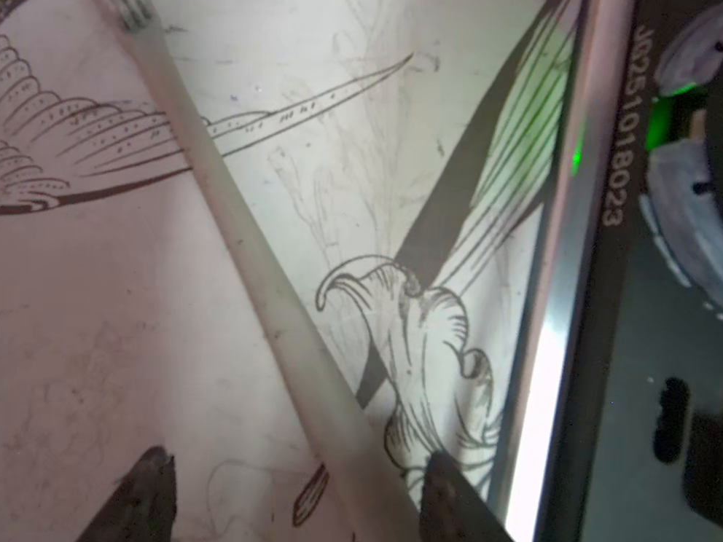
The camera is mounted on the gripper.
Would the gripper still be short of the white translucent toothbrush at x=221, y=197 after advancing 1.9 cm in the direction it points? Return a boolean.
true
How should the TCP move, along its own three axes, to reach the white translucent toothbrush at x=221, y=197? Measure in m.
Go 0.018 m to the left, 0.038 m up and 0.038 m forward.
